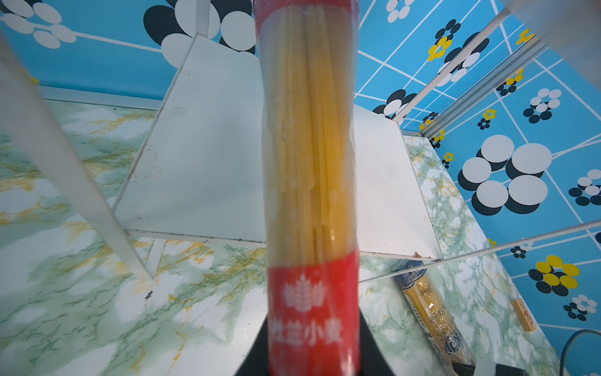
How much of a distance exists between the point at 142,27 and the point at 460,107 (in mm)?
815

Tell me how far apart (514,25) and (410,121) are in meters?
0.307

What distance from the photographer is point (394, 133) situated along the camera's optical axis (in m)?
0.312

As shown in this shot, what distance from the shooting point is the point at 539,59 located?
546mm

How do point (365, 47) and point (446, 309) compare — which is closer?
point (446, 309)

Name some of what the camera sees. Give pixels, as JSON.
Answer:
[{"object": "red-ended bag", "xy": [309, 163]}]

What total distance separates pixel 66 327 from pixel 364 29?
53.5 centimetres

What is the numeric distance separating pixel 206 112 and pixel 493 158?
2.580 feet

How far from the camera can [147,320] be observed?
8.65 inches

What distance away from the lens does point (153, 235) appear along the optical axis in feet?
0.416

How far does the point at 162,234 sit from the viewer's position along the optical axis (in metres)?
0.127

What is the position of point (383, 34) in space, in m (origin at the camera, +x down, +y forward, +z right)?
(-0.253, 0.409, 0.135)

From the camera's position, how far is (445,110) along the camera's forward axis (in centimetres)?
71.1

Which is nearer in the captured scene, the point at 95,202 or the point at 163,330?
the point at 95,202

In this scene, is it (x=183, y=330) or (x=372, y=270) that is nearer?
(x=183, y=330)

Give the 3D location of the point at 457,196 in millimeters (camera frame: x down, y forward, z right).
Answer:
(66, 643, 437)

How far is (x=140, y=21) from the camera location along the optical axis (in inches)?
10.78

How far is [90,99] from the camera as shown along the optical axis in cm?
29.5
